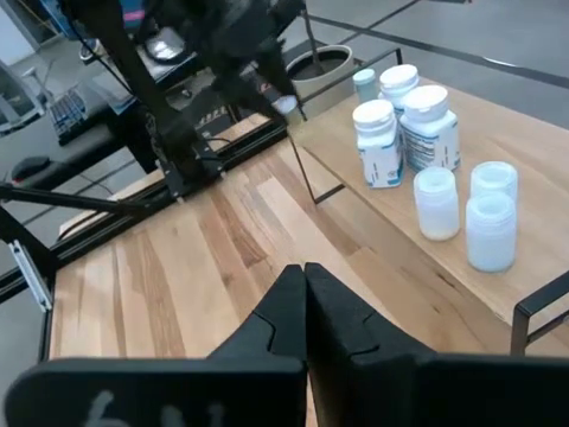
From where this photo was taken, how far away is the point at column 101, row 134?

Close to 113.2 centimeters.

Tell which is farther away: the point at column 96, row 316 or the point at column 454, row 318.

The point at column 96, row 316.

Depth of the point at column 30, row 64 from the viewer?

It's 417.0 centimeters away.

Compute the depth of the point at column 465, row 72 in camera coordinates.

Around 250.6 centimeters.

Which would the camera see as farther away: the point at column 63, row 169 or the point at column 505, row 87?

The point at column 505, row 87, it's more distant.

